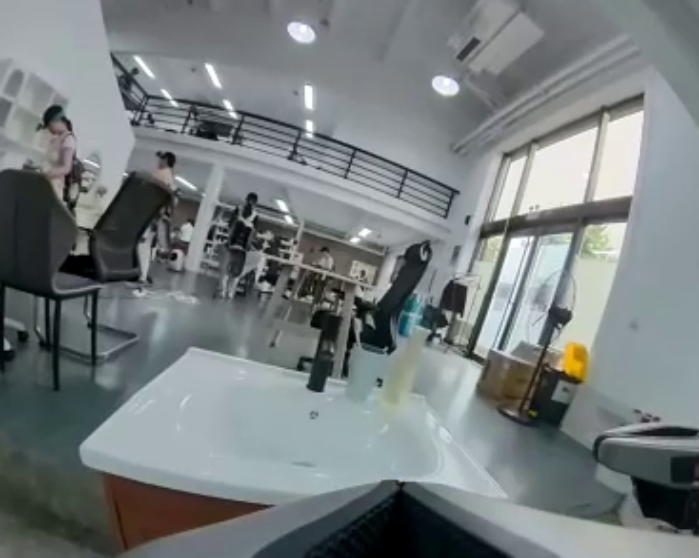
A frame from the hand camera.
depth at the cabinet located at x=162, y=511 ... 0.9ft
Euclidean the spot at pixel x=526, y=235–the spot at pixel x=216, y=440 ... 16.1ft
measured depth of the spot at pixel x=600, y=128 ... 10.0ft
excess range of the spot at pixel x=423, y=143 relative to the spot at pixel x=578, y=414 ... 13.9ft
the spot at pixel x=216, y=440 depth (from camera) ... 1.1ft
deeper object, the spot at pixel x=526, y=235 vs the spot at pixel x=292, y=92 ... the spot at pixel x=292, y=92
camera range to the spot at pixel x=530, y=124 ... 14.4ft
